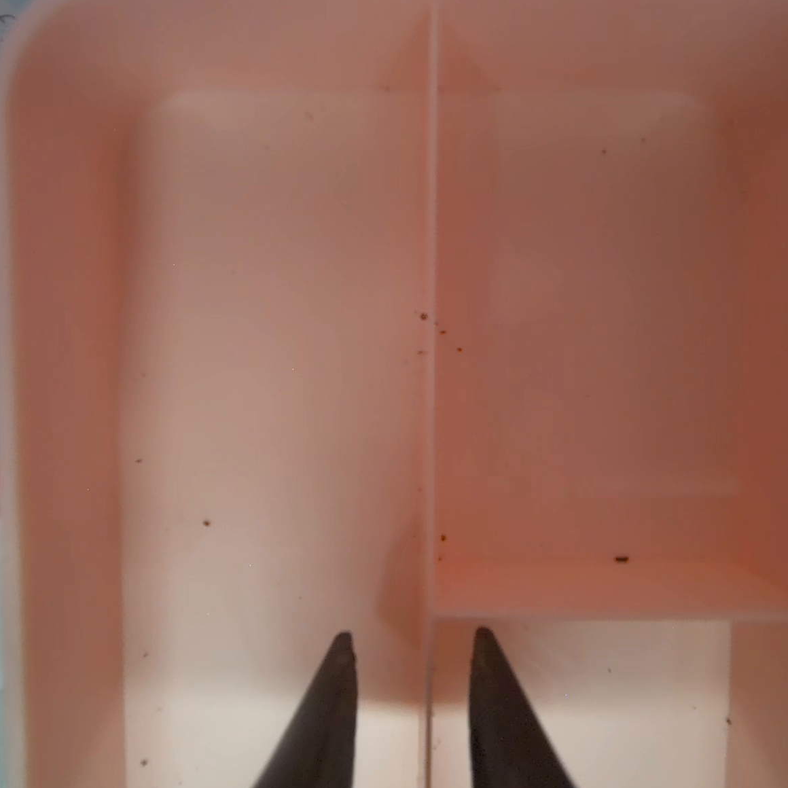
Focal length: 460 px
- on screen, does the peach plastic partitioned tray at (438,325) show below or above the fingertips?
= above
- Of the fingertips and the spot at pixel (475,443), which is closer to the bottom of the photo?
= the fingertips
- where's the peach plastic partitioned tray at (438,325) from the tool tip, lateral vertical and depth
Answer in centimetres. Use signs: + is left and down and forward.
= [-0.6, -5.4, +3.9]
